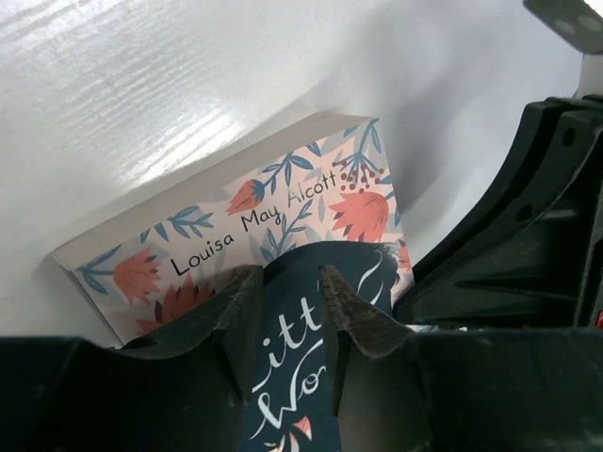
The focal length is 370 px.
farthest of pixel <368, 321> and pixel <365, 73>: Pixel <365, 73>
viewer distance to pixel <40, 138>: 11 cm
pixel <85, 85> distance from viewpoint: 11 cm
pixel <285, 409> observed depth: 17 cm
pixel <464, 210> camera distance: 31 cm
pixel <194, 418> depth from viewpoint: 7 cm
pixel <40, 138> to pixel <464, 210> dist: 30 cm
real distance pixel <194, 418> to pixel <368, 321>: 4 cm
